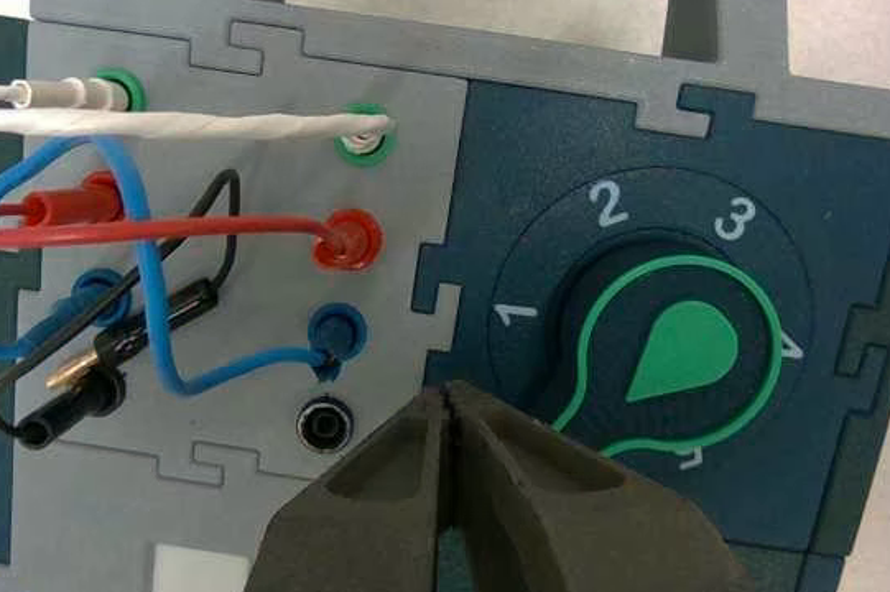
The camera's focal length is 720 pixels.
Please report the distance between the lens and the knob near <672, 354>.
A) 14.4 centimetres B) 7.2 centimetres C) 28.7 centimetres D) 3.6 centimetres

A) 14.4 centimetres

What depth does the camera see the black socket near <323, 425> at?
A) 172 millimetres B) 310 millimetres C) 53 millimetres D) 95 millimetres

A) 172 millimetres

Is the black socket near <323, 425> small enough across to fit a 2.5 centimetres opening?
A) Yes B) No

A) Yes

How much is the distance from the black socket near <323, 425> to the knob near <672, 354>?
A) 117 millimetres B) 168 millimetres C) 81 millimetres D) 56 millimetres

C) 81 millimetres

